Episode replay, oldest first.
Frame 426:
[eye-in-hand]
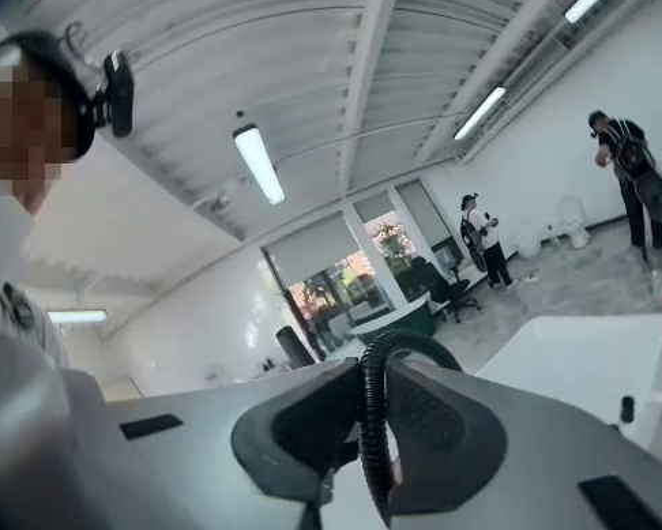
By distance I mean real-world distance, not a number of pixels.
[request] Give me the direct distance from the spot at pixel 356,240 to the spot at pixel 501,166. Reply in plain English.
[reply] The spot at pixel 356,240 and the spot at pixel 501,166 are 338 cm apart.
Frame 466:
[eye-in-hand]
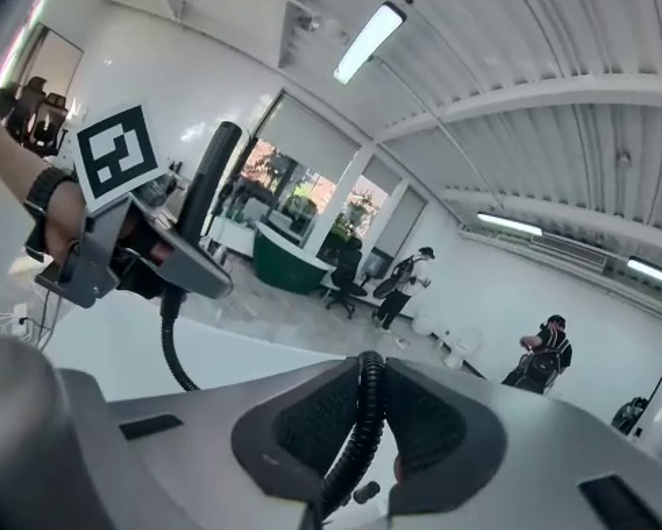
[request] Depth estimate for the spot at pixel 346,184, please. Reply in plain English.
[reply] The camera is separated from the spot at pixel 346,184 by 341 cm.
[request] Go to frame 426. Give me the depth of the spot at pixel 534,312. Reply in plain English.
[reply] The distance from the camera to the spot at pixel 534,312 is 156 cm.
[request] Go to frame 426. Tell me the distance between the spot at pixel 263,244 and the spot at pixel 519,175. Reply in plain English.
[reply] Between the spot at pixel 263,244 and the spot at pixel 519,175, the distance is 497 cm.
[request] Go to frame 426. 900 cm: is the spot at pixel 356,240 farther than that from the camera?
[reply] no
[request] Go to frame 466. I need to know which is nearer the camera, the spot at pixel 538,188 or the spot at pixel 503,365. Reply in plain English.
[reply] The spot at pixel 538,188 and the spot at pixel 503,365 differ in depth, and the closer of them is the spot at pixel 538,188.
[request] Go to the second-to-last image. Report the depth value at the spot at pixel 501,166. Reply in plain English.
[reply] The camera sees the spot at pixel 501,166 at a depth of 300 cm.
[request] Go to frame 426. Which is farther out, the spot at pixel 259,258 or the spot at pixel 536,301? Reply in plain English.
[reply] For the spot at pixel 259,258 versus the spot at pixel 536,301, the deeper object is the spot at pixel 259,258.
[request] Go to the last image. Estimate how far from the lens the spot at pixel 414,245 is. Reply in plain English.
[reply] The camera depth at the spot at pixel 414,245 is 413 cm.
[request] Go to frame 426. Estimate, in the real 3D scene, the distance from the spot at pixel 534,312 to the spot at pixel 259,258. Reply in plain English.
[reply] The actual distance between the spot at pixel 534,312 and the spot at pixel 259,258 is close to 398 cm.
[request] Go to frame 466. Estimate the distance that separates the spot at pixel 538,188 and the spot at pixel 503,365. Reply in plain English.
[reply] The distance of the spot at pixel 538,188 from the spot at pixel 503,365 is about 300 cm.
